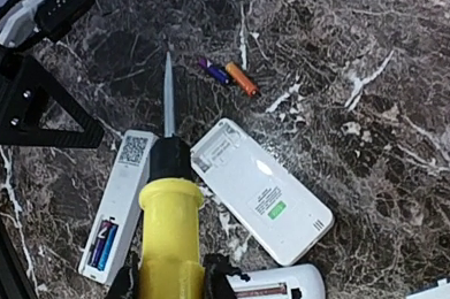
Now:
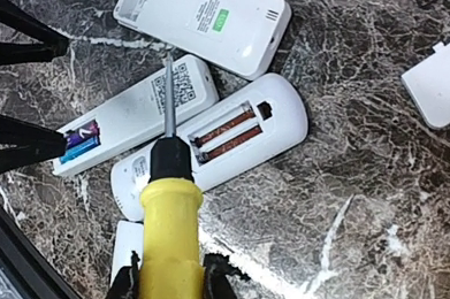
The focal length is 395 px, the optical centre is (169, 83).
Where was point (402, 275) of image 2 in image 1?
out of view
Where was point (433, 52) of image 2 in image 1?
[436, 285]
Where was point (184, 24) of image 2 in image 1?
[246, 199]
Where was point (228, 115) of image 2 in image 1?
[265, 285]
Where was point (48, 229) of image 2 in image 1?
out of view
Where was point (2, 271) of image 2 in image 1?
out of view
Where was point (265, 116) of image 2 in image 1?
out of view
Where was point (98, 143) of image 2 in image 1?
hidden
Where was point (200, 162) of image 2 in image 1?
out of view
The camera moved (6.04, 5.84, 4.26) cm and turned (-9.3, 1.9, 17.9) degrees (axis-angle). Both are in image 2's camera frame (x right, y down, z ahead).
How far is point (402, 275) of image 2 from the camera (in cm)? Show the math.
In image 1: out of view, so can't triangulate
Depth ≈ 17.0 cm
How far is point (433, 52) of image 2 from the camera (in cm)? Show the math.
In image 1: (436, 285)
Lens distortion: too large to triangulate
Depth ≈ 18.7 cm
